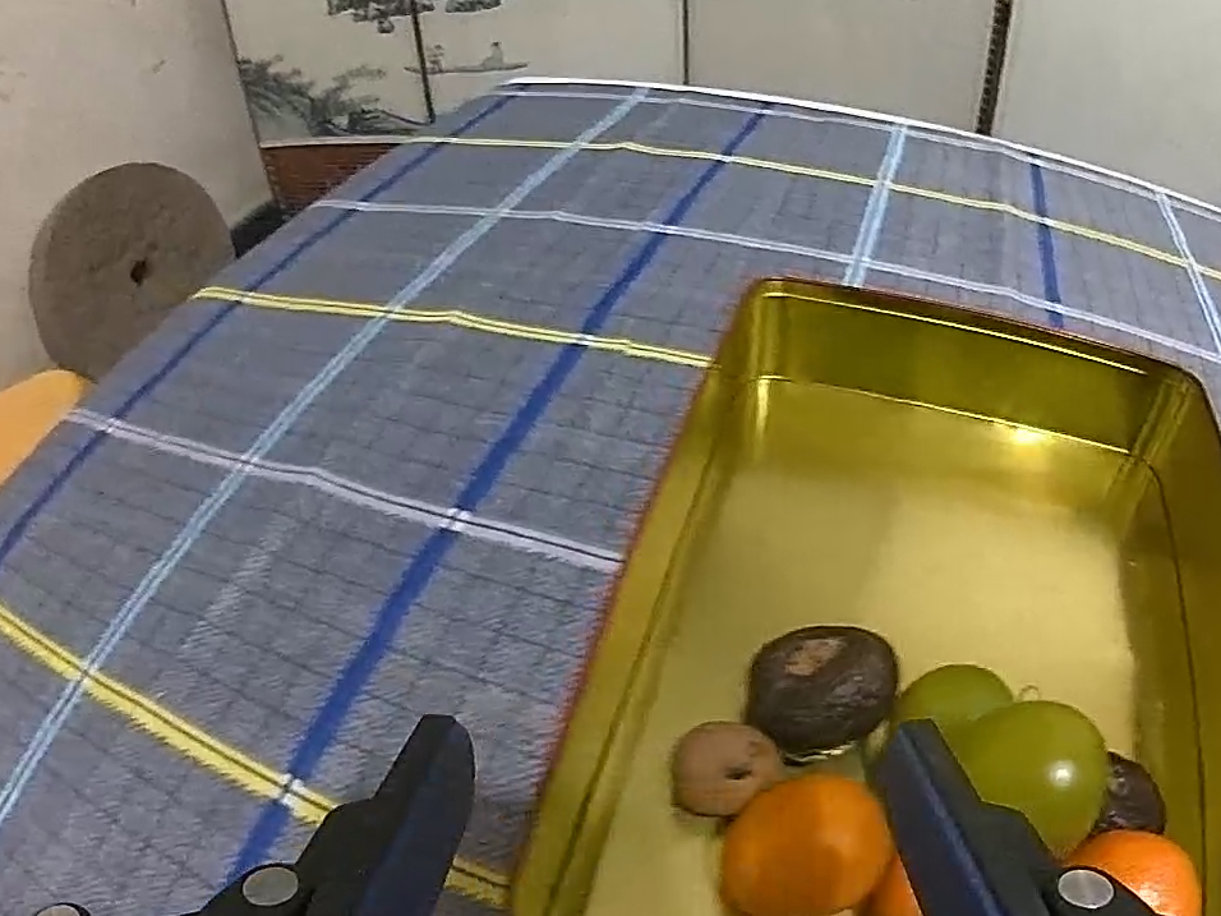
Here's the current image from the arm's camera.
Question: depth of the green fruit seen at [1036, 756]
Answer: Somewhere near 13.9 centimetres.

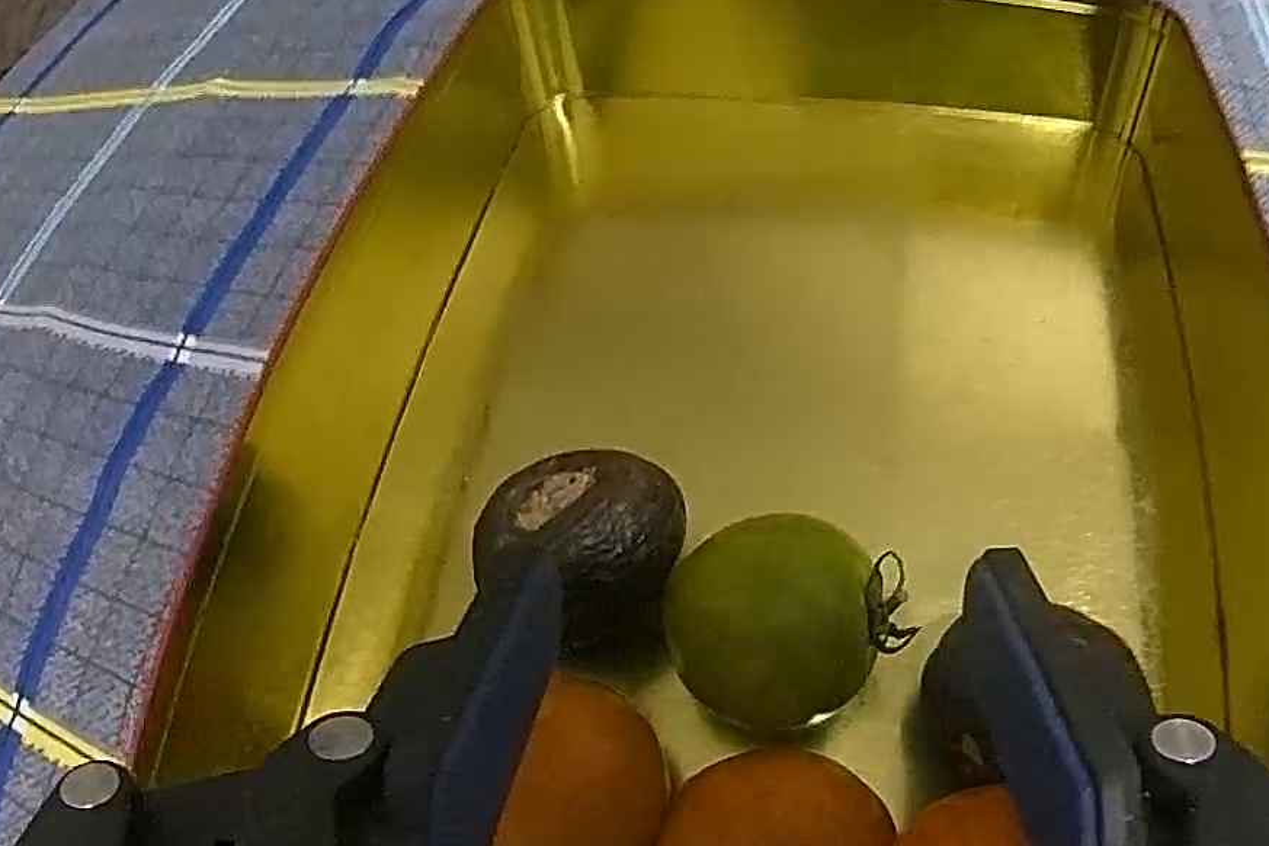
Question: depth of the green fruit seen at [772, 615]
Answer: Somewhere near 12.7 centimetres.

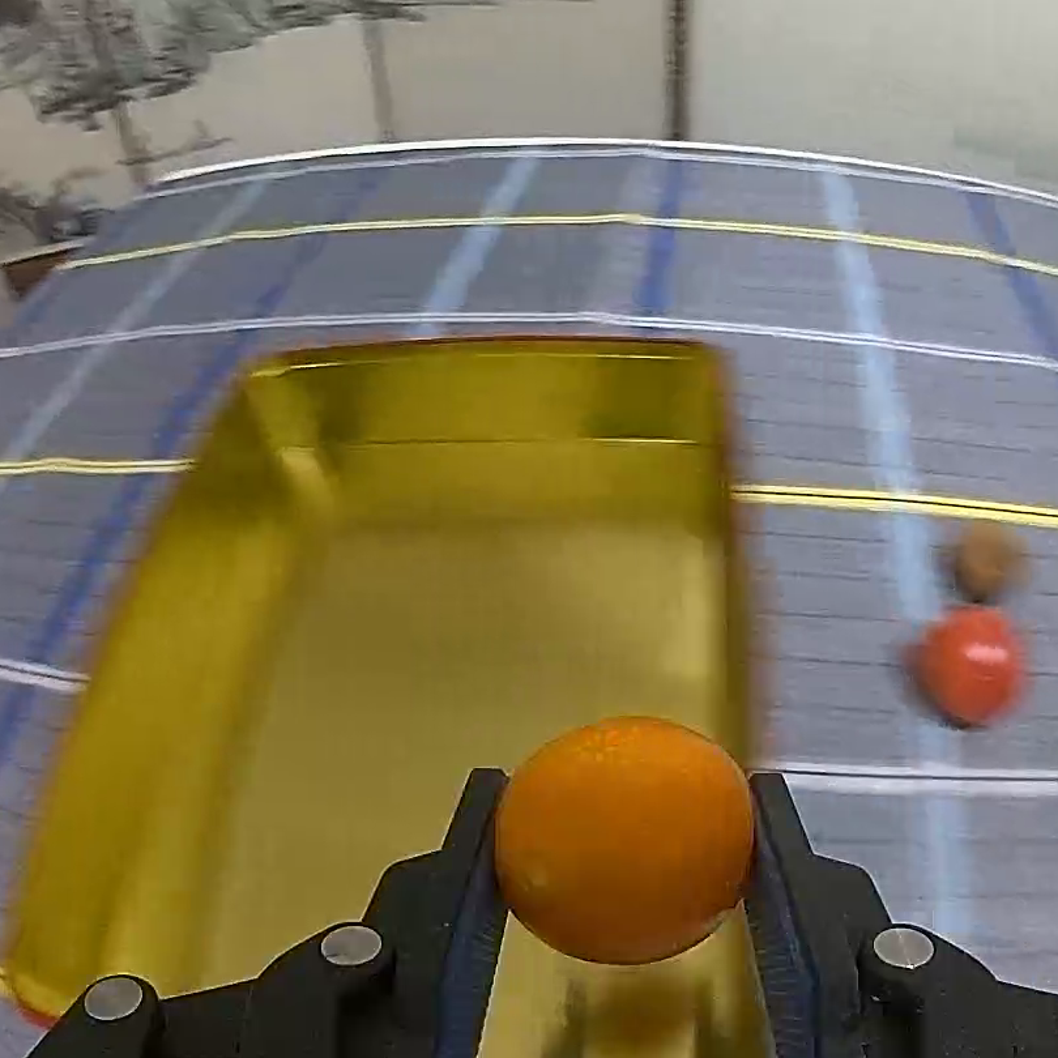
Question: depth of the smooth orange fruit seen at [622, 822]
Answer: Somewhere near 9.6 centimetres.

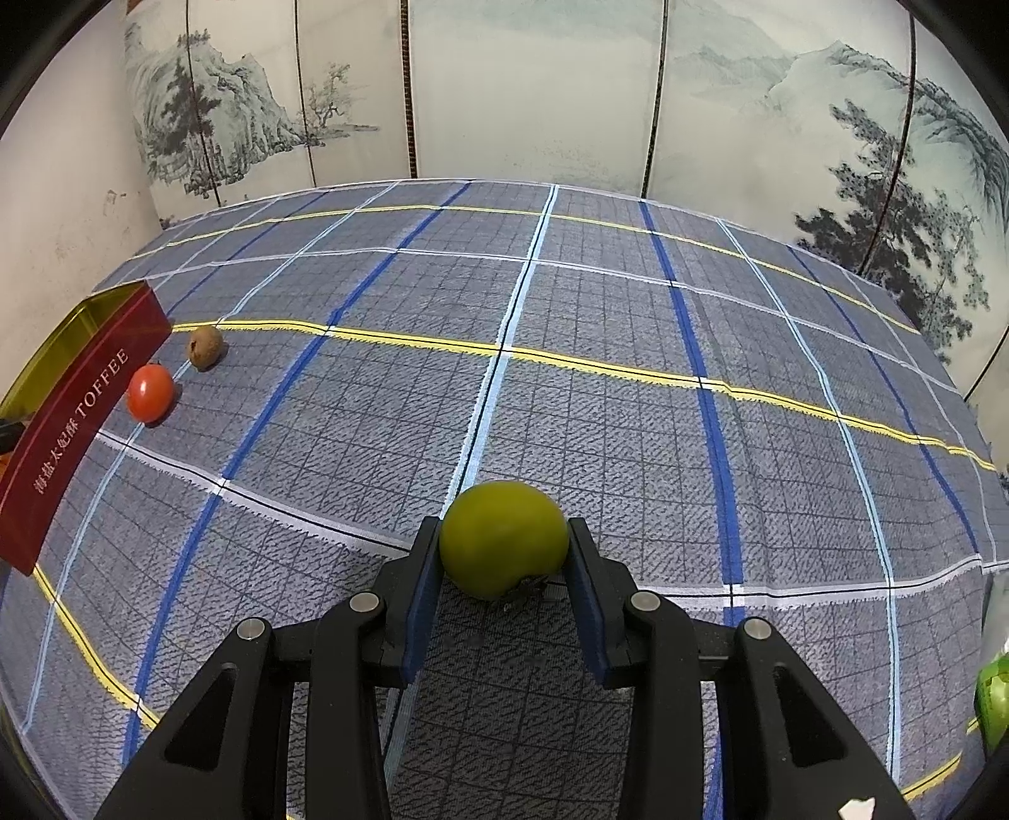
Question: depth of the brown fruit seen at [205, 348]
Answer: Somewhere near 17.9 centimetres.

